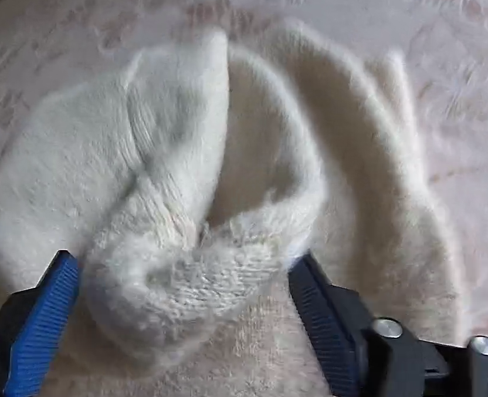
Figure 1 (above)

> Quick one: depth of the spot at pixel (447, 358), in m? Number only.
0.074
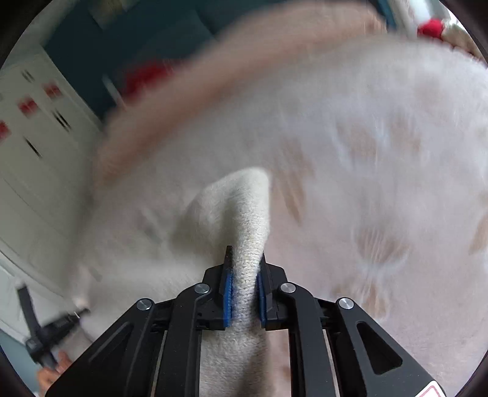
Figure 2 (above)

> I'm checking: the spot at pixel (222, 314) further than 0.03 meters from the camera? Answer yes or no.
yes
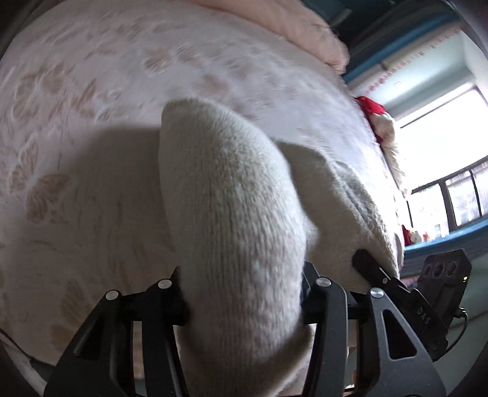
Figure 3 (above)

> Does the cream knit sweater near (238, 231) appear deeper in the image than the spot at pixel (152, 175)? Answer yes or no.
no
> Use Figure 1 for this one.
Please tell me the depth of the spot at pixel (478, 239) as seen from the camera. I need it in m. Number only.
0.166
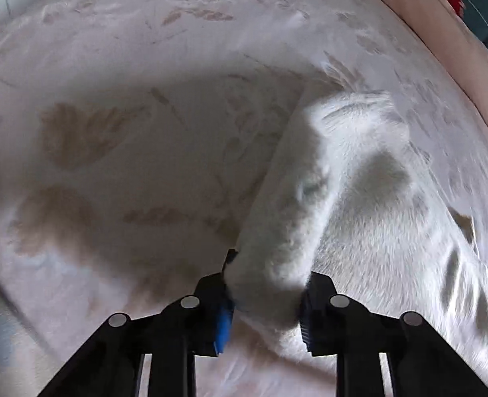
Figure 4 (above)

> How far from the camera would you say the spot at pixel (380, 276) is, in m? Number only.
0.174
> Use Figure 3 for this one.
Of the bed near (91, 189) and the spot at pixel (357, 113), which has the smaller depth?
bed near (91, 189)
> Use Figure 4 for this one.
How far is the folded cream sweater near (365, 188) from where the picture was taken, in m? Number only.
0.194
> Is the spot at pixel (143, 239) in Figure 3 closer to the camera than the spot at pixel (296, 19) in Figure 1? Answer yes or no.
yes
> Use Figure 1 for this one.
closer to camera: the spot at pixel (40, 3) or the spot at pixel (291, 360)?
spot at pixel (291, 360)
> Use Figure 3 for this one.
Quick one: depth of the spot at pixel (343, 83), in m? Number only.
1.010
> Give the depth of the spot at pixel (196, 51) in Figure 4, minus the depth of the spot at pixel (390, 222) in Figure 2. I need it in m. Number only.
0.077
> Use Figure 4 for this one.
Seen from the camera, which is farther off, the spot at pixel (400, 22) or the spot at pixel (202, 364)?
spot at pixel (400, 22)
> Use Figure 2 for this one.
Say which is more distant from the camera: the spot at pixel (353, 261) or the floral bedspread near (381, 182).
floral bedspread near (381, 182)
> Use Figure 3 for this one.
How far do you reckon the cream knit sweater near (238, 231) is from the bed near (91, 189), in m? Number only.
0.174
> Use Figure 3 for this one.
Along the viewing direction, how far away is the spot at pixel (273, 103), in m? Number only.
0.373
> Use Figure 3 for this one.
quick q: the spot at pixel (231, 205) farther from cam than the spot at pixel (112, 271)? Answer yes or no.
no
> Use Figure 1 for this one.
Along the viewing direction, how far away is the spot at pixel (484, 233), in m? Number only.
0.166
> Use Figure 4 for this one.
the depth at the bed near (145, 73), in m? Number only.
0.168
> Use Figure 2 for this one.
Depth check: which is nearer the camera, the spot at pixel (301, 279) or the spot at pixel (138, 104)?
spot at pixel (301, 279)
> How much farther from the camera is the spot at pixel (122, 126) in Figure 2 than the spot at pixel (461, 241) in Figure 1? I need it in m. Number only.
0.467
